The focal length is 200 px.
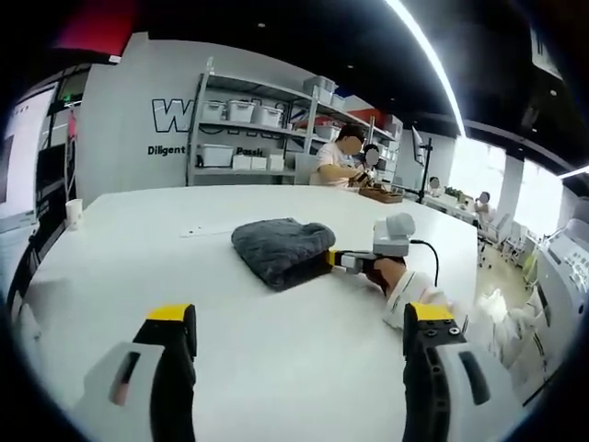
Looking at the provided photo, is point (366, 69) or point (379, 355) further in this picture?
point (366, 69)

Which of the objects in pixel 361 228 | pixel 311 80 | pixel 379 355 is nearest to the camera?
pixel 379 355

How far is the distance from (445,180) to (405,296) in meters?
6.21

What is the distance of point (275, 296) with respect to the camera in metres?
0.30

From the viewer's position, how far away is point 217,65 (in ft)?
6.25

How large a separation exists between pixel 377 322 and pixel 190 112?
2.81 meters

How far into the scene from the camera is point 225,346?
192 mm

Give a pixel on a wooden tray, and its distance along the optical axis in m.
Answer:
[380, 194], 1.304 m

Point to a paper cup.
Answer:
(73, 211)

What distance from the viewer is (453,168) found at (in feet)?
14.05

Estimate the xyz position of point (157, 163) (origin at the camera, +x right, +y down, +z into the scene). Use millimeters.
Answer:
(-1822, -749, 1971)

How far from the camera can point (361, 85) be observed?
321.4 cm

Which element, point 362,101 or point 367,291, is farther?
point 362,101

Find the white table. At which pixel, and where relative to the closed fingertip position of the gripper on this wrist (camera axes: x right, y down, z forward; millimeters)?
(240, 350), offset (-67, 107, 68)

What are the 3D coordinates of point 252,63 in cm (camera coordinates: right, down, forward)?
(-68.9, -239.7, 217.7)

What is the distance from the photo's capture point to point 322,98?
2511 millimetres

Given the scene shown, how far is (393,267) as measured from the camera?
0.29 meters

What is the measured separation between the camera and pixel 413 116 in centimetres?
418.2

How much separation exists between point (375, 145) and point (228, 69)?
90.47 inches

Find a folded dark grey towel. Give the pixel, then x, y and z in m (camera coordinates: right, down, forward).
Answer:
[281,247], at (-0.029, 0.044, 0.328)

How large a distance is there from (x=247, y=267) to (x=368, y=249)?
1.121ft
